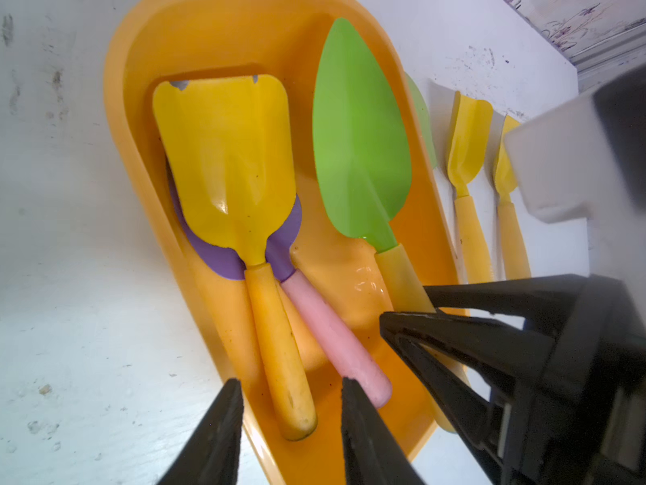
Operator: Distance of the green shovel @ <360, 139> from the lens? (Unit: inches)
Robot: That's 5.7 inches.
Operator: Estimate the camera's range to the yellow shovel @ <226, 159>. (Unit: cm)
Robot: I'd estimate 13.0 centimetres.
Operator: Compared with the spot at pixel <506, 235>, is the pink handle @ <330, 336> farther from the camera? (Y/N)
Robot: N.
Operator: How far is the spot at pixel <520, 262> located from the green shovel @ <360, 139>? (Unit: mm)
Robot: About 314 millimetres, straight-line.
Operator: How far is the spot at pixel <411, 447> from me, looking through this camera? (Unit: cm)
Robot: It's about 16.9 centimetres away.
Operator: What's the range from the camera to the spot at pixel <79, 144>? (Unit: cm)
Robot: Its depth is about 12.8 centimetres.
